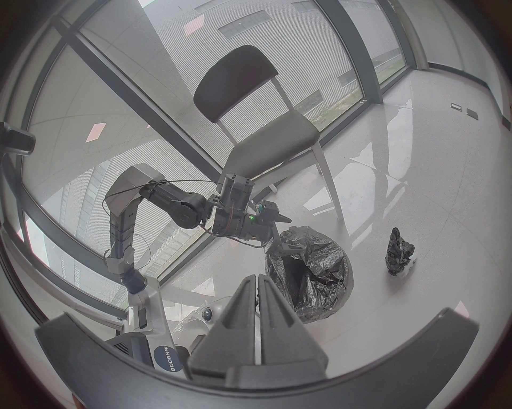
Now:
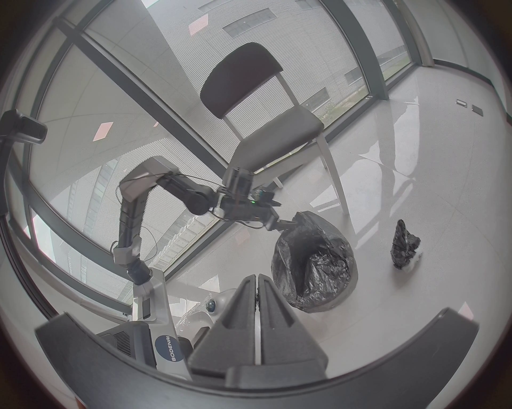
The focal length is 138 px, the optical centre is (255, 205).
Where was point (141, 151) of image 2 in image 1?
[133, 155]
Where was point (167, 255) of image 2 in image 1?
[161, 258]
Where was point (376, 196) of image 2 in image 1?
[370, 200]
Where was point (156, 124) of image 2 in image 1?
[148, 126]
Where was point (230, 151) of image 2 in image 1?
[224, 155]
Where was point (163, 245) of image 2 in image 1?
[156, 250]
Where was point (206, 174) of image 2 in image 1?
[199, 178]
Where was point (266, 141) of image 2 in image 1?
[261, 147]
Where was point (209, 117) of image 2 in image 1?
[202, 121]
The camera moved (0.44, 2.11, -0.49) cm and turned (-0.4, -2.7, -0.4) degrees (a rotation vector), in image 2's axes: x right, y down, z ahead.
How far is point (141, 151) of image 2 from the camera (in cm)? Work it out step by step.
Same point in image 1: (133, 155)
Lens distortion: too large to triangulate
Depth ~ 67.2 cm
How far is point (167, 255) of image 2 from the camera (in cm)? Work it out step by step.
Same point in image 1: (161, 258)
Lens distortion: too large to triangulate
Depth ~ 114.1 cm
